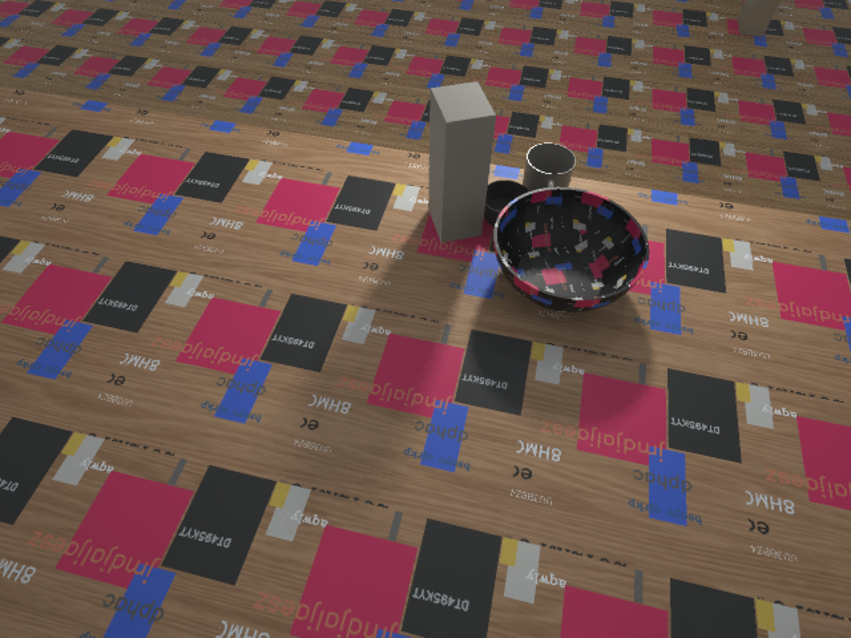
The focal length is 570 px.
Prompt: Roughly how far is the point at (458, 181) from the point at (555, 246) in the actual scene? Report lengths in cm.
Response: around 19.7 cm

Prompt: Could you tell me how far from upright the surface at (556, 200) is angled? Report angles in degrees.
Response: around 14°

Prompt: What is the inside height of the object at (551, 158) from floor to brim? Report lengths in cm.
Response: around 7.3 cm

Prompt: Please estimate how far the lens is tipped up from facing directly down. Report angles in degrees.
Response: around 36°

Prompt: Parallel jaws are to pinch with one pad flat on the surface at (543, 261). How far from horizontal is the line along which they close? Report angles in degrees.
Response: around 90°

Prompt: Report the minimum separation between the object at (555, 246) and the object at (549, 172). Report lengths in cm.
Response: around 1.4 cm

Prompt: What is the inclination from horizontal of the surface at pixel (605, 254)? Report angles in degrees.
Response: around 49°

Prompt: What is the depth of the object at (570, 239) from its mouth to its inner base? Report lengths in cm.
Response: around 7.6 cm

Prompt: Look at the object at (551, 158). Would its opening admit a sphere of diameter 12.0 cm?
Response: no

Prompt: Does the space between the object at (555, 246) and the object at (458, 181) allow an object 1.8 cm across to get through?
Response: yes

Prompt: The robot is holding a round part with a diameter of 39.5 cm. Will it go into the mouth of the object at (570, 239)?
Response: no

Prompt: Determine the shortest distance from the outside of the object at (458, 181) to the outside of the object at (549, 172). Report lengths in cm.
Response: around 9.3 cm

